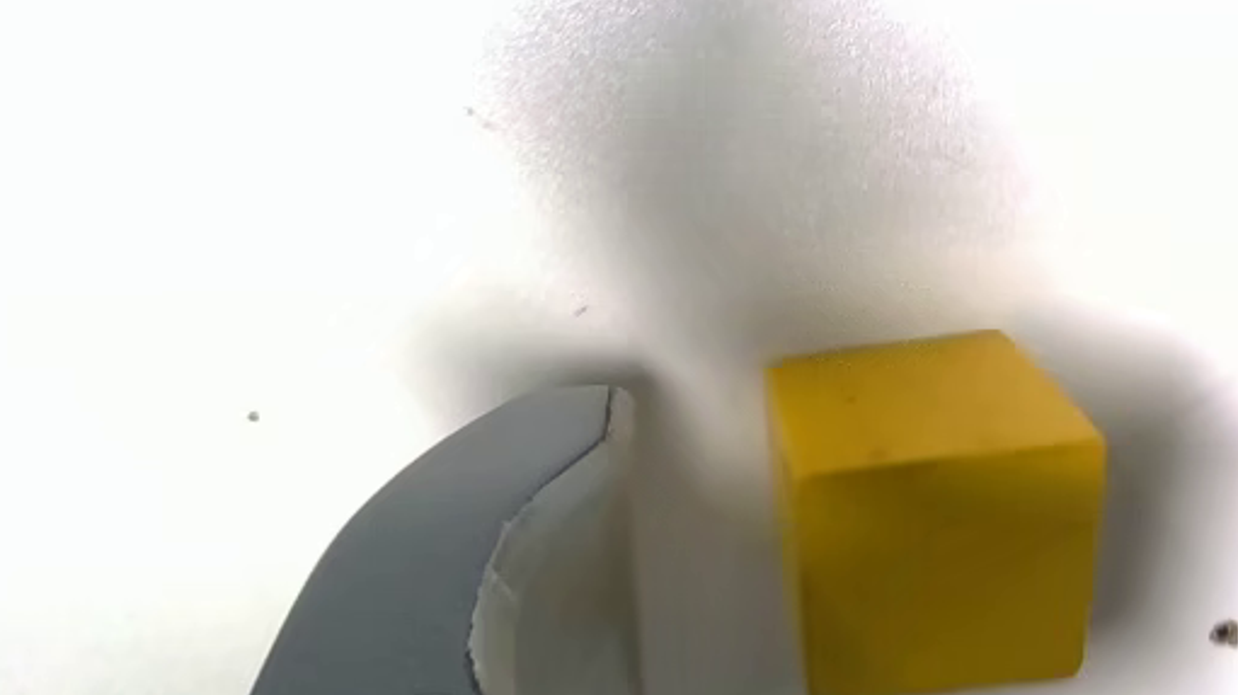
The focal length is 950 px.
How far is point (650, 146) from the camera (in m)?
0.141
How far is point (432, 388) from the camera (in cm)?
16.2
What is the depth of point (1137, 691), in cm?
19.1
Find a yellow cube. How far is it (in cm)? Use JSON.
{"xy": [943, 471], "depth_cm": 12.3}
